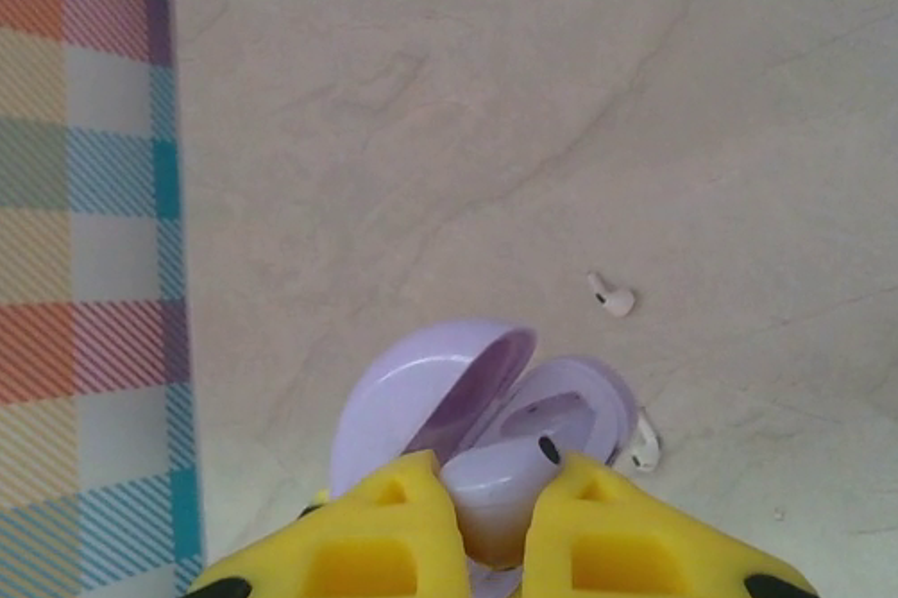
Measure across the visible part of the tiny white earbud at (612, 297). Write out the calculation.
Real span ≈ 2.7 cm
Endpoints: (591, 287), (632, 308)
Span in the image = sqrt((632 - 591)^2 + (308 - 287)^2) = 46 px
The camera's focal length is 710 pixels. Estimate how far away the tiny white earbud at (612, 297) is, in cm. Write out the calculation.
Distance = focal length * real span / span in the image = 710 * 2.7 / 46 = 41.7 cm
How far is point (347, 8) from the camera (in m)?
0.55
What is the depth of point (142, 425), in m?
0.69
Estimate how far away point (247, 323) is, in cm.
61.1
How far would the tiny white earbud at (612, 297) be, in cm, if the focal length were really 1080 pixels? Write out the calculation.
Distance = focal length * real span / span in the image = 1080 * 2.7 / 46 = 63.4 cm
